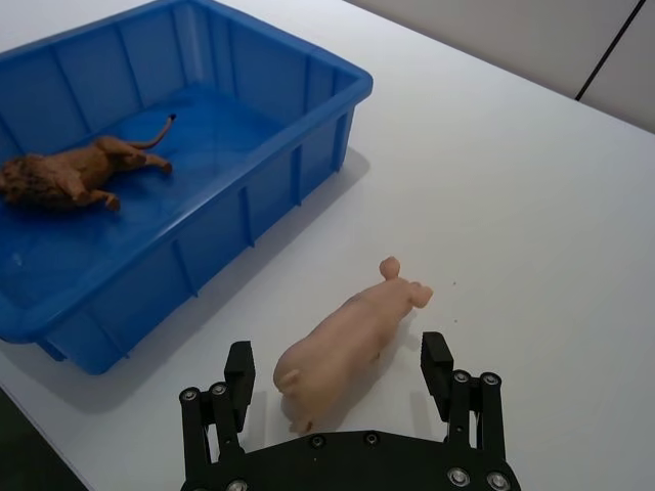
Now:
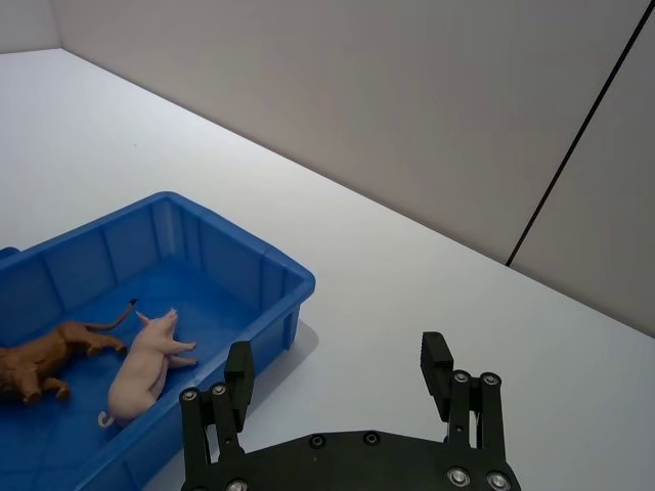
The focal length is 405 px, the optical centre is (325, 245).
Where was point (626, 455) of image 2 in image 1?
out of view
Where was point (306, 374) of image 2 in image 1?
[359, 196]
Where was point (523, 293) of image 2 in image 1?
[596, 126]
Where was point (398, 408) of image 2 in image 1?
[461, 229]
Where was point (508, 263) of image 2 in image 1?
[577, 97]
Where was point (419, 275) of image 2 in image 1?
[477, 106]
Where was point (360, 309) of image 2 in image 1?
[414, 137]
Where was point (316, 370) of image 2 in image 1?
[370, 192]
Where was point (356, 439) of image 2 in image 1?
on the gripper
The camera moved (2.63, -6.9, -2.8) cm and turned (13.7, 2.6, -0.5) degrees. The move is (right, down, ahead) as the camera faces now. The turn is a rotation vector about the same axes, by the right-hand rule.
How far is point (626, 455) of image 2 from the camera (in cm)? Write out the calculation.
Same point in image 1: out of view, so can't triangulate
Depth by eye ≈ 30.9 cm
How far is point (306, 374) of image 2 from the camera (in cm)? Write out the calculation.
Same point in image 1: (359, 196)
Lens distortion: small
Corrected for the turn = (359, 196) rotated by (-13.7, -2.6, 0.5) degrees = (340, 294)
Disparity in y = 294 − 374 = -80 px
Pixels from centre = 294 − 245 = 49 px
Depth = (focal length × move down − pixels from centre × move ahead) ÷ disparity = (405 × (-6.9) − 49 × (-2.8)) ÷ (-80) = (-2794.5 − (-137.2)) ÷ (-80) = -2657.3 ÷ (-80) = 33.2 cm
